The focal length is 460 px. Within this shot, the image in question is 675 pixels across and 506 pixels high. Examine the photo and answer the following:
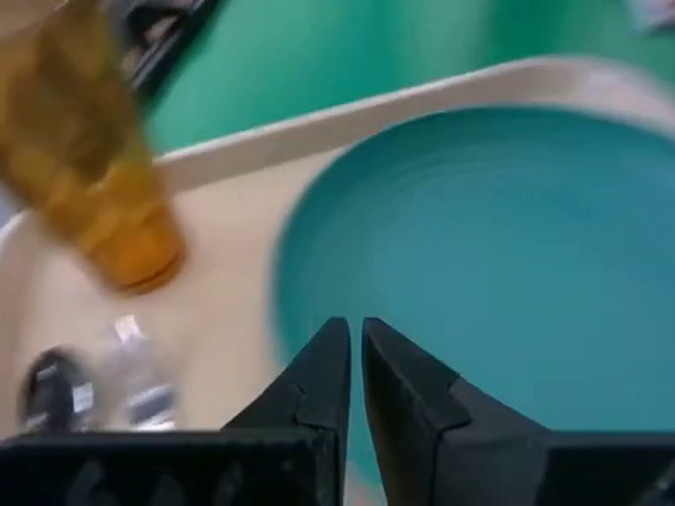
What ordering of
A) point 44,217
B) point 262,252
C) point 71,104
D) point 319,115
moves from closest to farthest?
point 71,104 → point 44,217 → point 262,252 → point 319,115

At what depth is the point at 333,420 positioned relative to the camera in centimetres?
6.0

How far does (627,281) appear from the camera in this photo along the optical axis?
0.794 feet

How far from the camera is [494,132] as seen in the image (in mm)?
292

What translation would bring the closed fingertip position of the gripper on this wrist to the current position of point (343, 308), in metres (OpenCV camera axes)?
(-0.001, 0.010, 0.134)

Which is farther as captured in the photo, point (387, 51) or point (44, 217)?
point (387, 51)

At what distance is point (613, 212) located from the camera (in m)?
0.27

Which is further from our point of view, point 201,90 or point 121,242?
point 201,90

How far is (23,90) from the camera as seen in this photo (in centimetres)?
15.9

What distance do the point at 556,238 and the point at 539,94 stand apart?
0.489 feet

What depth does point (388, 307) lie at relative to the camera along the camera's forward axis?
0.801ft

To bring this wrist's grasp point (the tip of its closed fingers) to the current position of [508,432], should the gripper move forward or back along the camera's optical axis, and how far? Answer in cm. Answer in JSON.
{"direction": "back", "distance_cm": 5.2}

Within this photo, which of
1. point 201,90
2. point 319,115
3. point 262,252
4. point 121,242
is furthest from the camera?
point 201,90

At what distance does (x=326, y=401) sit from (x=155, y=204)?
8.22 inches

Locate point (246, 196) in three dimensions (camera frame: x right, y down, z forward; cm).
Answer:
(-6.4, -4.0, 31.8)

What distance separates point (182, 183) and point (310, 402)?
0.29 m

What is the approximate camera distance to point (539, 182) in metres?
0.29

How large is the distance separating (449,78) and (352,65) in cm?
8.8

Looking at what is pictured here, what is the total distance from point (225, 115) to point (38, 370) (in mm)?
245

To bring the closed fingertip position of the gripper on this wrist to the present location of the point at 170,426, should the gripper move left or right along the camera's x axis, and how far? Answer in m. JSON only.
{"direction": "left", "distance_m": 0.086}

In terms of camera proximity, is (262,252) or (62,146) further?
(262,252)

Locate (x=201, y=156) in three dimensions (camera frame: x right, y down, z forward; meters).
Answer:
(-0.097, -0.069, 0.321)

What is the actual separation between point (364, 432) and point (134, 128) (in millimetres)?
174

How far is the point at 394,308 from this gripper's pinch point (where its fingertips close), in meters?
0.14

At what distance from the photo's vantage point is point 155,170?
0.24 meters

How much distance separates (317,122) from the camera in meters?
0.33

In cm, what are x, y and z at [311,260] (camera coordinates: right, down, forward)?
(-1.5, 0.4, 25.3)
